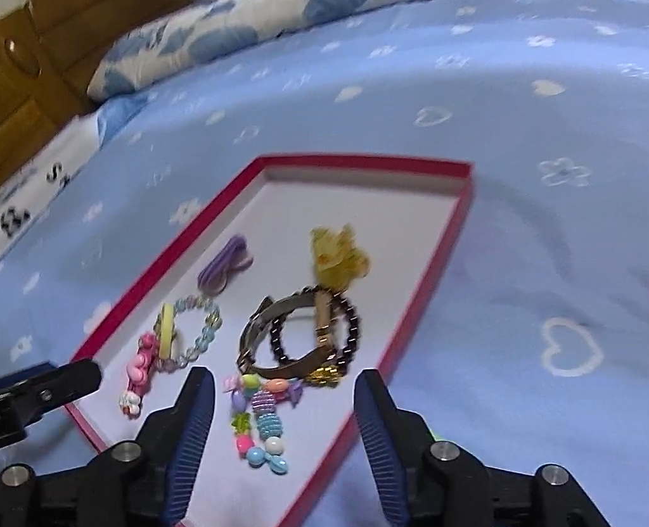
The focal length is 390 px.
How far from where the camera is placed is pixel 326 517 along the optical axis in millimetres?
150

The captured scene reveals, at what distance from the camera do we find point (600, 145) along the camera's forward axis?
0.846ft

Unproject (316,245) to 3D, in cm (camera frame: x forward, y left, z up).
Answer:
(25.5, 0.5, 1.2)

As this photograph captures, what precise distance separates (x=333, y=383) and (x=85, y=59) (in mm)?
1456

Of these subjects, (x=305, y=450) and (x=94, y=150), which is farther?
(x=94, y=150)

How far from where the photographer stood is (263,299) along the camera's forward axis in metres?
0.247

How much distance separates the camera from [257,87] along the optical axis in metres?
0.622

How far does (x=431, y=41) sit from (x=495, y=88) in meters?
0.218

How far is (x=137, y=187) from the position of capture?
20.56 inches

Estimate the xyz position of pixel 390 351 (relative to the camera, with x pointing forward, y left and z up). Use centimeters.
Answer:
(18.8, -3.3, -4.3)

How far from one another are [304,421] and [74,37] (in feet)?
4.942

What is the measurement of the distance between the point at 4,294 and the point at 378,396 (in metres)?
0.642

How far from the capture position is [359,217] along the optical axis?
0.296 m

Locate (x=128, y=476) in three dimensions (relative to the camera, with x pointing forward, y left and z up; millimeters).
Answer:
(63, 39, -43)

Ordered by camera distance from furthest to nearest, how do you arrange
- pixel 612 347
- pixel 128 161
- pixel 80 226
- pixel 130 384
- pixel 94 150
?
pixel 94 150
pixel 128 161
pixel 80 226
pixel 130 384
pixel 612 347

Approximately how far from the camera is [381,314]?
0.228 m

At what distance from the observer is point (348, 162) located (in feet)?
1.050

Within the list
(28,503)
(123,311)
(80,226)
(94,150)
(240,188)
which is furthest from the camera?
(94,150)

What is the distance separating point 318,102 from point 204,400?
1.492 feet

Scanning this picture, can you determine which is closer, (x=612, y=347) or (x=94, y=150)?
(x=612, y=347)

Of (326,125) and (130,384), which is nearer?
(130,384)

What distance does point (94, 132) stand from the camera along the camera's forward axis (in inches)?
31.74

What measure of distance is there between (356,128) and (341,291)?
217 mm
